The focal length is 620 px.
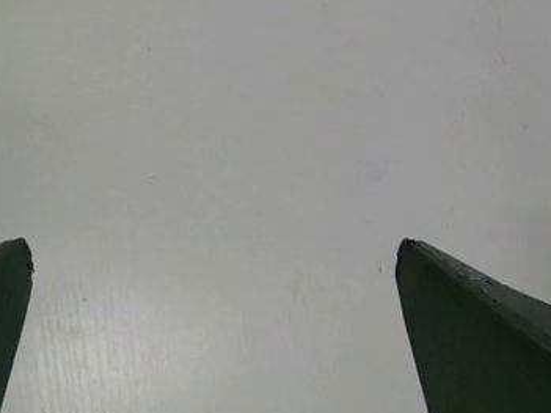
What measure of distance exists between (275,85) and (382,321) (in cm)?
18.1

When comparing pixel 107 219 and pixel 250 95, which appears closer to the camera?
pixel 107 219

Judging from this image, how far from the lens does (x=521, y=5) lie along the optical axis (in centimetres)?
64.4

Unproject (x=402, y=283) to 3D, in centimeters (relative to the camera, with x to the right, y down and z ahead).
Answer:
(3.0, 1.8, 15.2)

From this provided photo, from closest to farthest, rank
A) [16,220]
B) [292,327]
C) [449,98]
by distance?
1. [16,220]
2. [292,327]
3. [449,98]

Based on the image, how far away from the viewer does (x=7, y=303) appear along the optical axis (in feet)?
0.418

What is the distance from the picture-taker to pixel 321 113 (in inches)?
17.69

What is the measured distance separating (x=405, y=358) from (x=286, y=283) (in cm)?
11.2

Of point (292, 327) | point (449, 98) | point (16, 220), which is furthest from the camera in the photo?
point (449, 98)

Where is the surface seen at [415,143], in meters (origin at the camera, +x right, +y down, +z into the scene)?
(0.109, -0.050, 0.500)

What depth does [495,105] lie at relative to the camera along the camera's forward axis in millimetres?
576

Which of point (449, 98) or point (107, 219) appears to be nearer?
point (107, 219)

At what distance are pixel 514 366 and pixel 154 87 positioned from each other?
1.041ft

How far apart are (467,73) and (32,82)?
386 mm

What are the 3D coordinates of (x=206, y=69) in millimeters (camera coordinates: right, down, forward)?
(-47, -90, 400)

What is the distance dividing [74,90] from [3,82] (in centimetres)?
4.0

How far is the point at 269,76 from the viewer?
1.409 ft

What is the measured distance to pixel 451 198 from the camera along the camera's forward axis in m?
0.512

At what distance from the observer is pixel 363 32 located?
1.621ft

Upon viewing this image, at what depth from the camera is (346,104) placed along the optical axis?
46.6 cm

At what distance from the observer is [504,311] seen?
10.1 cm

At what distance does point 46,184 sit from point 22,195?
0.047 ft
